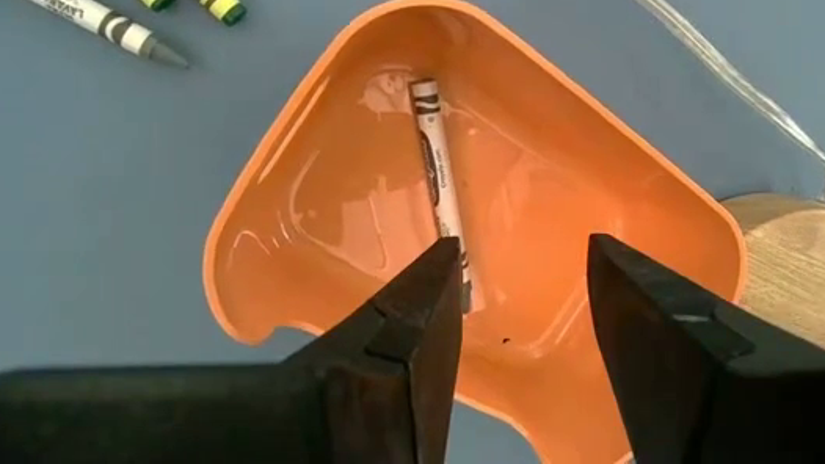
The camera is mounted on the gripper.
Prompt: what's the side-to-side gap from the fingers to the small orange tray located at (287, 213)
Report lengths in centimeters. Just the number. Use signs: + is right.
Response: -7.6

